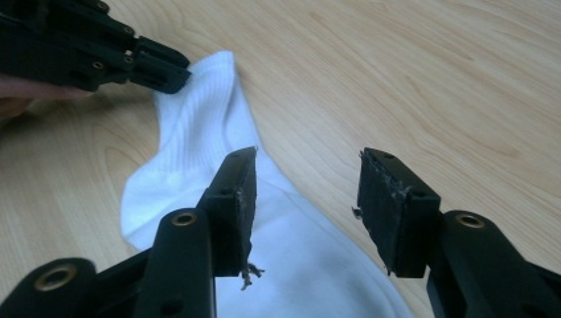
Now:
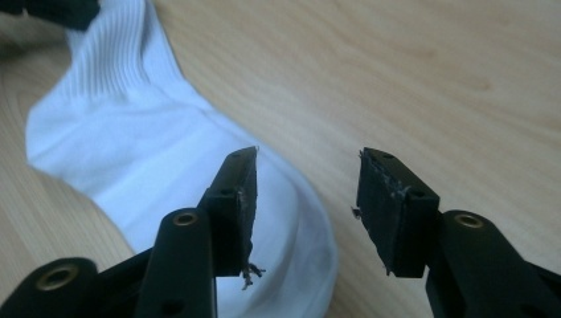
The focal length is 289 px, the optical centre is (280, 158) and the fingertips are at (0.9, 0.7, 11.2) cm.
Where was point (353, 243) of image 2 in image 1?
out of view
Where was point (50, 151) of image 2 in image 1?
[145, 228]
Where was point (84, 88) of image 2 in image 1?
[179, 163]
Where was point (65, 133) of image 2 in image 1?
[158, 207]
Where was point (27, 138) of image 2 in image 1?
[122, 211]
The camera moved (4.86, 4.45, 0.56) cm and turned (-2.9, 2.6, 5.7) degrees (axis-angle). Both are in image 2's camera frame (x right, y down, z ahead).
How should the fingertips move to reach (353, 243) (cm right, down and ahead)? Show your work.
In image 1: out of view, so can't triangulate
Depth by eye ≈ 15.5 cm
Right of the camera = (x − centre x) × depth / focal length = (353 − 280) × 15.5 / 289 = 3.9 cm
Down from the camera = (y − centre y) × depth / focal length = (243 − 158) × 15.5 / 289 = 4.6 cm
From the fingertips = (right, down, depth) − fingertips = (3.9, 4.6, 15.5) − (0.9, 0.7, 11.2) = (3.0, 3.9, 4.3) cm
Would the fingertips close on that exact spot? no
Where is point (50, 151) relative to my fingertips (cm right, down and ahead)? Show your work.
In image 1: (145, 228)
Lens distortion: small
With the camera's turn undone = (145, 228) rotated by (2.9, -2.6, -5.7) degrees = (138, 228)
Disparity in x = 138 − 50 = 88 px
Pixels from centre = 138 − 280 = -142 px
Depth = (focal length × move right − pixels from centre × move ahead) / disparity = (289 × 4.86 − (-142) × 0.56) / 88 = (1404.54 − (-79.52)) / 88 = 1484.06 / 88 = 16.9 cm
Right of the camera = (x − centre x) × depth / focal length = (50 − 280) × 16.9 / 289 = -13.4 cm
Down from the camera = (y − centre y) × depth / focal length = (151 − 158) × 16.9 / 289 = -0.4 cm
From the fingertips = (right, down, depth) − fingertips = (-13.4, -0.4, 16.9) − (0.9, 0.7, 11.2) = (-14.3, -1.1, 5.7) cm
Would the fingertips close on that exact spot? no
